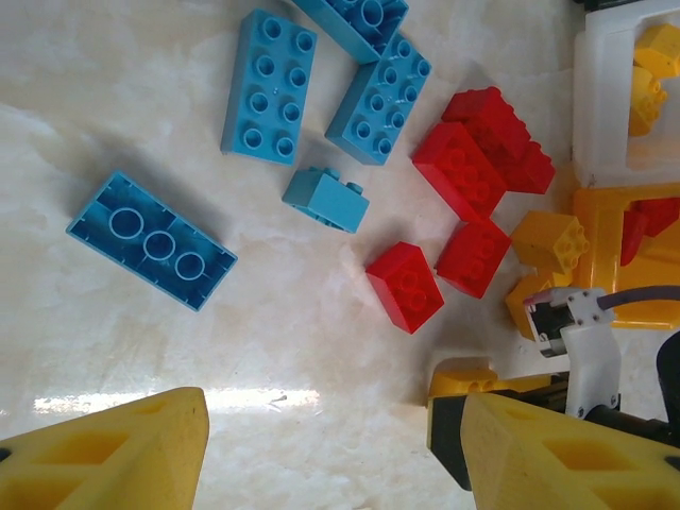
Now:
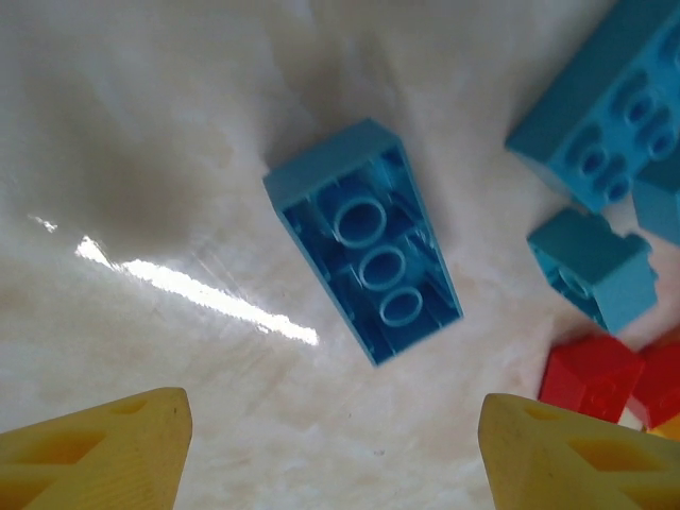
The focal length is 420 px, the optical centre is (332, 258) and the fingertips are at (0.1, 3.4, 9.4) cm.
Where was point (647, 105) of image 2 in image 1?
[266, 99]
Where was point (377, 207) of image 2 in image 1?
[132, 211]
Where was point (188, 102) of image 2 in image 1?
[4, 201]
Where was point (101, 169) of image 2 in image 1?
out of view
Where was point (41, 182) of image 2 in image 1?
out of view
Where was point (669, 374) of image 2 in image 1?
[463, 252]
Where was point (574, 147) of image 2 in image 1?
[241, 136]
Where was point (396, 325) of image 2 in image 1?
[193, 278]
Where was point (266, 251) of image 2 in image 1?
[99, 271]
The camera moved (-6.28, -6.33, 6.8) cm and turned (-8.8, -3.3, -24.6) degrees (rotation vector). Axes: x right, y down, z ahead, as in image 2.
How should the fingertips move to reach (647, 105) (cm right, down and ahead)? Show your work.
Same point in image 1: (266, 99)
Lens distortion: small
Corrected for the turn = (266, 99) rotated by (8.8, 3.3, 24.6) degrees = (377, 13)
Disparity in x = 377 - 647 = -270 px
Pixels from centre = 377 - 332 = 45 px
Depth = (focal length × move right - pixels from centre × move ahead) / disparity = (420 × (-6.28) - 45 × 6.8) / (-270) = (-2637.6 - 306) / (-270) = -2943.6 / (-270) = 10.9 cm
Right of the camera = (x - centre x) × depth / focal length = (647 - 332) × 10.9 / 420 = 8.2 cm
Down from the camera = (y - centre y) × depth / focal length = (105 - 258) × 10.9 / 420 = -4.0 cm
From the fingertips = (right, down, depth) - fingertips = (8.2, -4.0, 10.9) - (0.1, 3.4, 9.4) = (8.1, -7.4, 1.5) cm
If I closed now, would that point be between the fingertips? no
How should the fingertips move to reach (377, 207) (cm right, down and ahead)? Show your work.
Same point in image 1: (132, 211)
Lens distortion: small
Corrected for the turn = (132, 211) rotated by (8.8, 3.3, 24.6) degrees = (204, 71)
Disparity in x = 204 - 377 = -173 px
Pixels from centre = 204 - 332 = -128 px
Depth = (focal length × move right - pixels from centre × move ahead) / disparity = (420 × (-6.28) - (-128) × 6.8) / (-173) = (-2637.6 - (-870.4)) / (-173) = -1767.2 / (-173) = 10.2 cm
Right of the camera = (x - centre x) × depth / focal length = (377 - 332) × 10.2 / 420 = 1.1 cm
Down from the camera = (y - centre y) × depth / focal length = (207 - 258) × 10.2 / 420 = -1.2 cm
From the fingertips = (right, down, depth) - fingertips = (1.1, -1.2, 10.2) - (0.1, 3.4, 9.4) = (1.0, -4.6, 0.8) cm
If I closed now, would that point be between the fingertips? no
